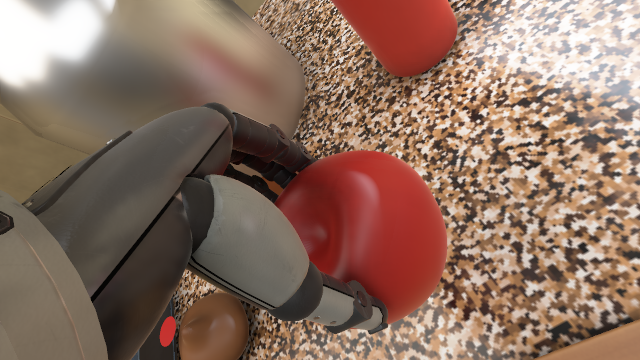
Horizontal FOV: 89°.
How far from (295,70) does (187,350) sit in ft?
1.183

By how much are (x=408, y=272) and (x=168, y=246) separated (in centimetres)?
9.6

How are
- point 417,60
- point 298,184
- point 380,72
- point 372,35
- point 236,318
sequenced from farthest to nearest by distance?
point 380,72 → point 236,318 → point 417,60 → point 372,35 → point 298,184

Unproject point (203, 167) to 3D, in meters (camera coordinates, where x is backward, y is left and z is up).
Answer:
(-0.084, 0.030, 0.003)

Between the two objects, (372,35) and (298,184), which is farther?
(372,35)

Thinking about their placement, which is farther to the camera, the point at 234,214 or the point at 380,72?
the point at 380,72

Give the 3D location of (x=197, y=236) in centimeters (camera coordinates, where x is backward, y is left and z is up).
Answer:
(-7.4, 2.7, -1.3)

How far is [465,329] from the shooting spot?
0.237 metres

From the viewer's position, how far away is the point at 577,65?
253mm

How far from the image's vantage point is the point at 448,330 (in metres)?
0.243

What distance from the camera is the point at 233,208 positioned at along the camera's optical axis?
76 mm

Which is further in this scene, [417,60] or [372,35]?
[417,60]

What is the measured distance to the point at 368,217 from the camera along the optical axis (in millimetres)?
123

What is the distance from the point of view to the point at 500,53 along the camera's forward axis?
0.295 meters

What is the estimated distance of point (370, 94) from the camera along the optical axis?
376 mm

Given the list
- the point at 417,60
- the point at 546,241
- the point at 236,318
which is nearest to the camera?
the point at 546,241

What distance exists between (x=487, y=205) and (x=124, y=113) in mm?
334

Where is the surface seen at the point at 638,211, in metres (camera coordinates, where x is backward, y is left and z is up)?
(-0.202, -0.196, -0.019)

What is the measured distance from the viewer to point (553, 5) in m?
0.281

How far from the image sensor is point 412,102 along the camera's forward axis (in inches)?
13.23

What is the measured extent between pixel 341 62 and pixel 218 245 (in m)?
0.395

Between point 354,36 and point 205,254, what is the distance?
1.369ft
